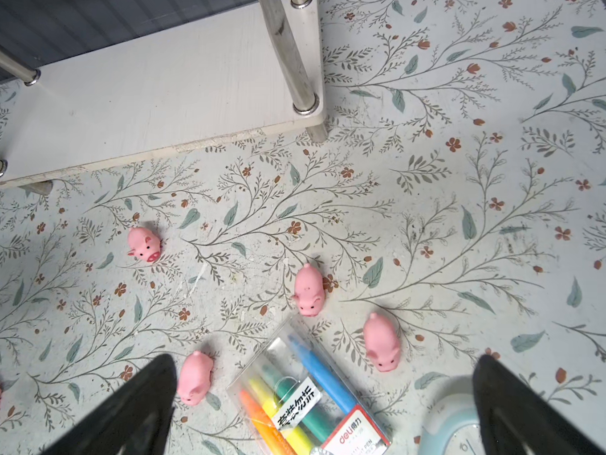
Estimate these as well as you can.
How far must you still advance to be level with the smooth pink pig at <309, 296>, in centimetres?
17.0 cm.

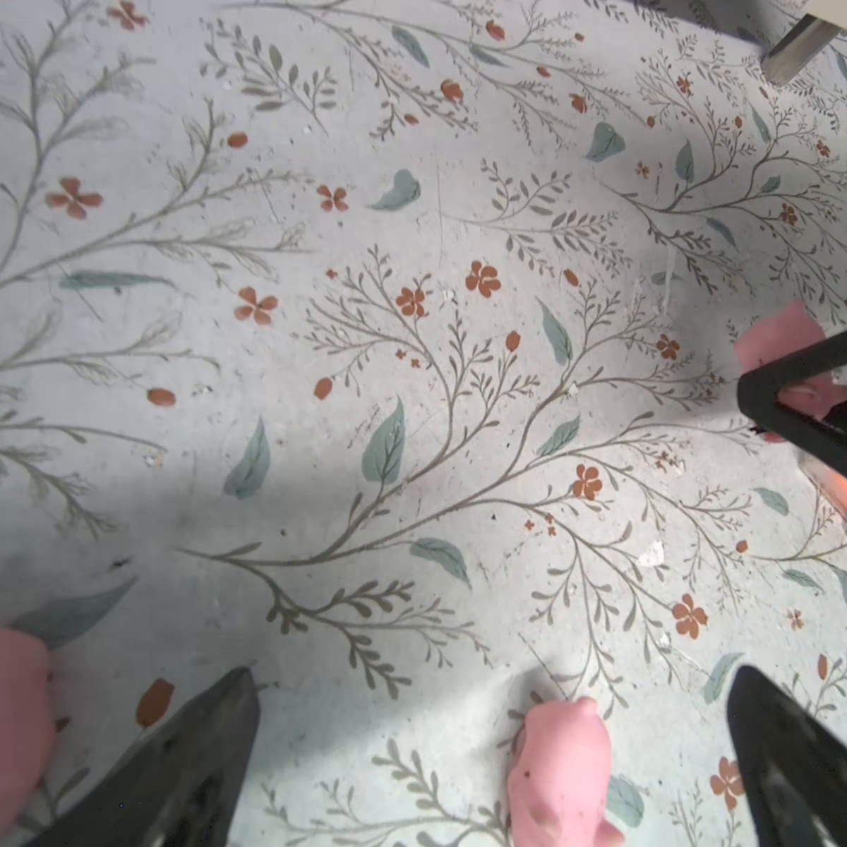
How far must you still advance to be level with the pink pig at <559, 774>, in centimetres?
2.7 cm.

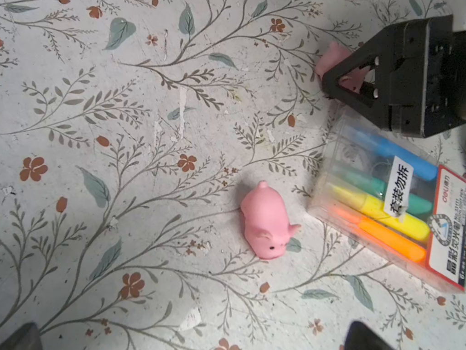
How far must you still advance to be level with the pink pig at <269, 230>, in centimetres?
10.2 cm.

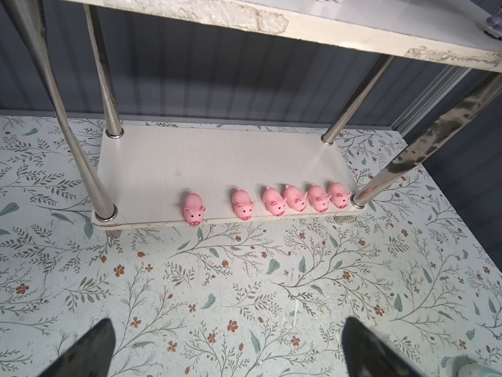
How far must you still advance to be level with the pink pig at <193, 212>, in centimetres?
25.0 cm.

